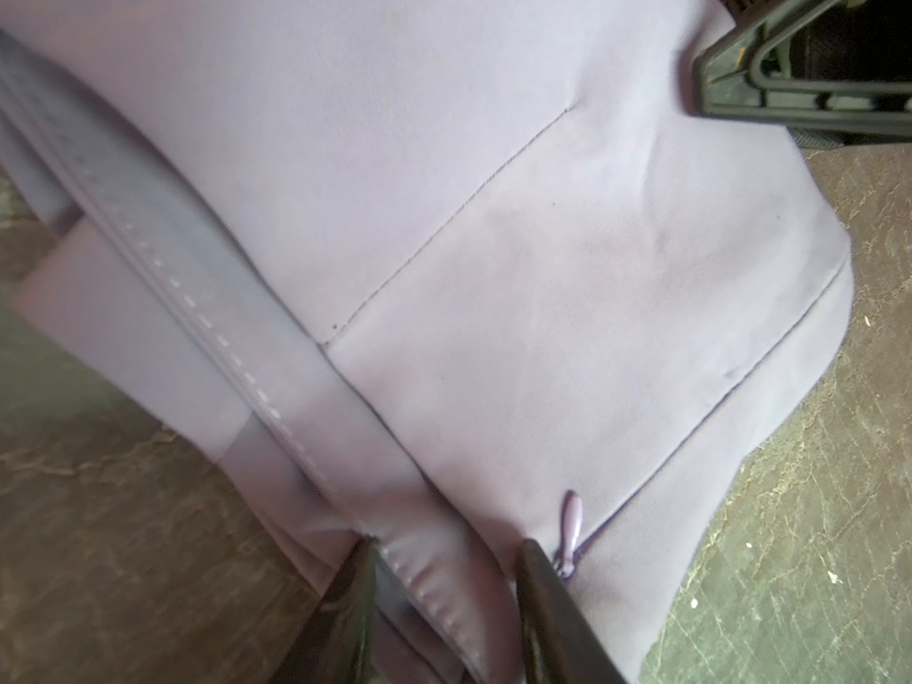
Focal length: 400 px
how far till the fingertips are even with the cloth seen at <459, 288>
Approx. 0.031 meters.
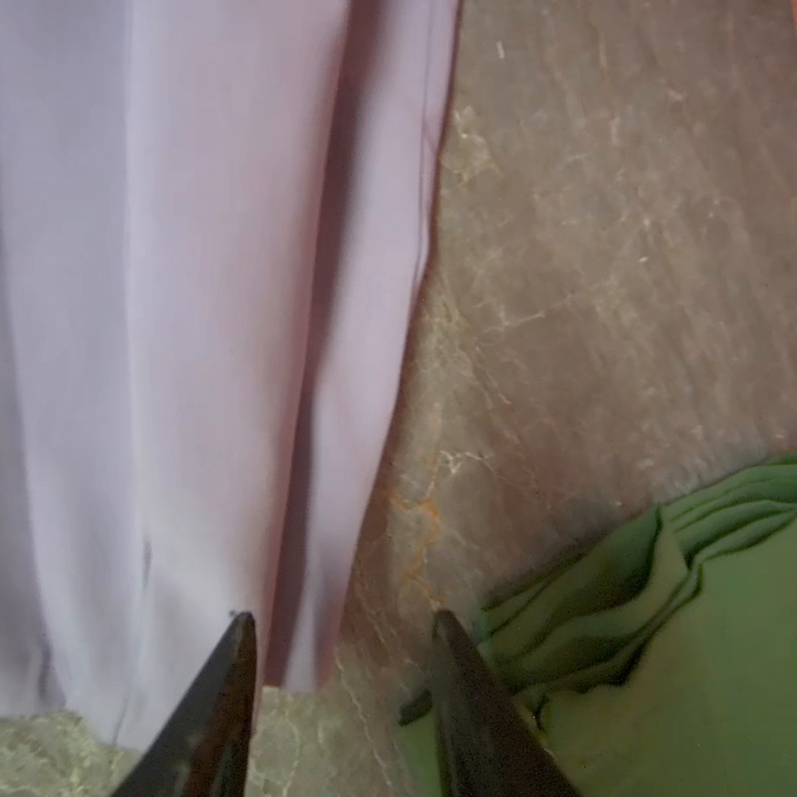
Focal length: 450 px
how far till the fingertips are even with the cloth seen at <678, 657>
Approx. 0.053 meters.
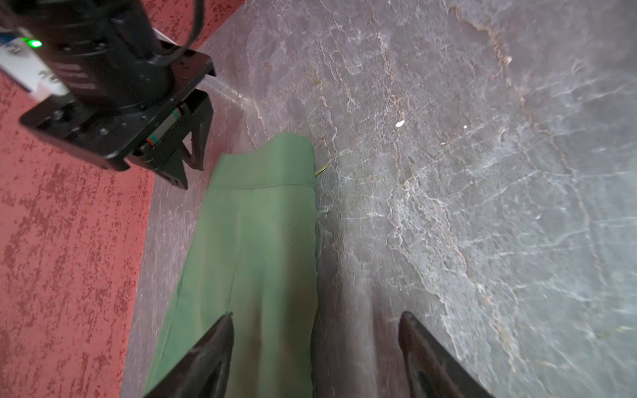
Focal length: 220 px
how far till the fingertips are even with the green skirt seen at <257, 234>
Approx. 0.080 meters.
